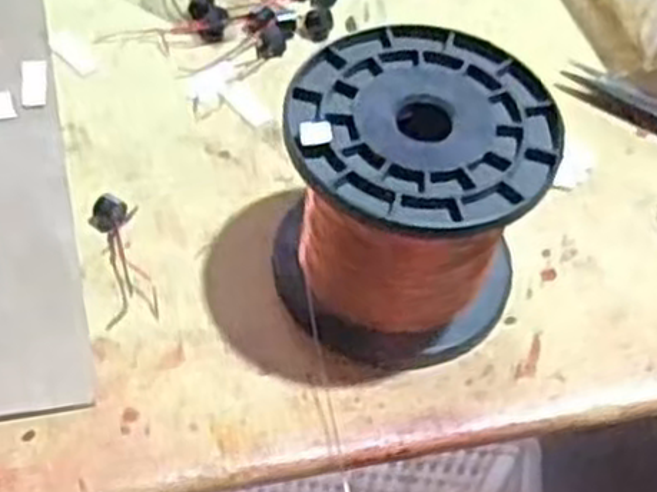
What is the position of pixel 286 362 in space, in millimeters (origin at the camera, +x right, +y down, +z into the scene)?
(-16, 45, 409)

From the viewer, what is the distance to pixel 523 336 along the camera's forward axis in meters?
0.42

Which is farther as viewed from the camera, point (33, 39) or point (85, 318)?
point (33, 39)

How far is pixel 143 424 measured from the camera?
384 millimetres

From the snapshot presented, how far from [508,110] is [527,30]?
0.548 feet

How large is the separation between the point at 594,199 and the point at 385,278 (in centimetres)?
12.5

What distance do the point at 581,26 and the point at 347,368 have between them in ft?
0.78

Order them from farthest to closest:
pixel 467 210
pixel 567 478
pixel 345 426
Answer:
1. pixel 567 478
2. pixel 345 426
3. pixel 467 210

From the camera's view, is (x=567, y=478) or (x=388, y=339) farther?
(x=567, y=478)

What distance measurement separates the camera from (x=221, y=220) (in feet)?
1.47

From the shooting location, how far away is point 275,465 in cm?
38.1

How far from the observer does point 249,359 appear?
0.41 metres

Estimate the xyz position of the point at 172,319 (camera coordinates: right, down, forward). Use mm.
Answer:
(-61, 29, 416)

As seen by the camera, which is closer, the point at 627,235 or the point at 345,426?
the point at 345,426

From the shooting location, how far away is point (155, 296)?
421 mm

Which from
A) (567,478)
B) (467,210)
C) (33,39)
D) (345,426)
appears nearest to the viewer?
(467,210)

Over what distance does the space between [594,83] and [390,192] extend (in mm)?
200

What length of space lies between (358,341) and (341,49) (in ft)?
0.36

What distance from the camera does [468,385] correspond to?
0.41 metres

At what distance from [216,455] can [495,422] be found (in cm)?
10.7

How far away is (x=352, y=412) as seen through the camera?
396mm

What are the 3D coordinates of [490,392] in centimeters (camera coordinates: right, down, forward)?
(6.2, 5.6, 40.8)

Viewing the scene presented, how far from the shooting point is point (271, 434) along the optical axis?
1.266 feet
